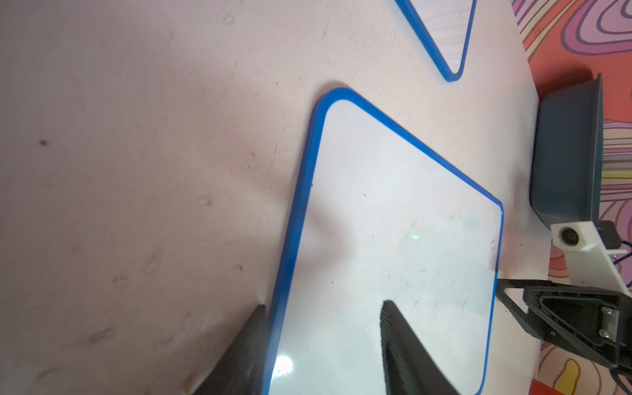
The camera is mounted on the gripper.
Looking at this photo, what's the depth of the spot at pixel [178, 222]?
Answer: 7.7cm.
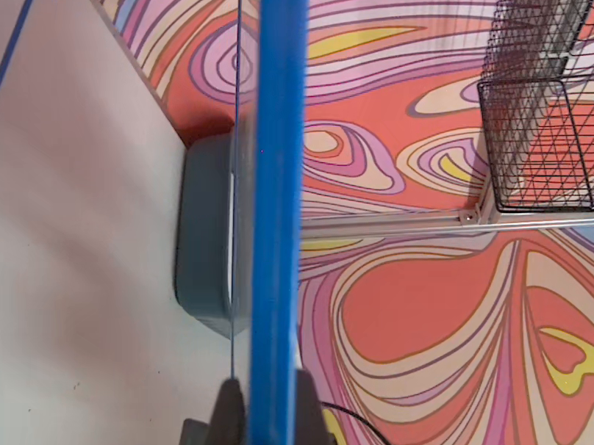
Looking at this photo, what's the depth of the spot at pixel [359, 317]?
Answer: 92.5cm.
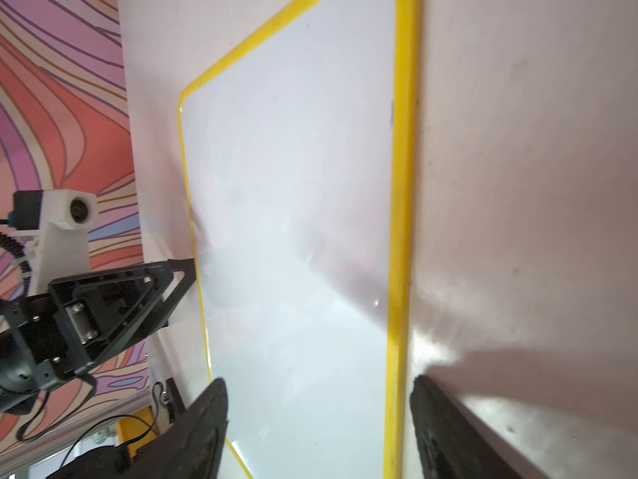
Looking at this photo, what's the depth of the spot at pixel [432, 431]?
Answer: 7.9cm.
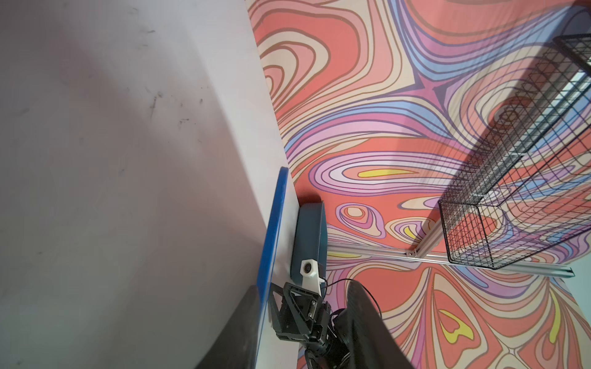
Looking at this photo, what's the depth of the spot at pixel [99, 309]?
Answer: 11.2cm.
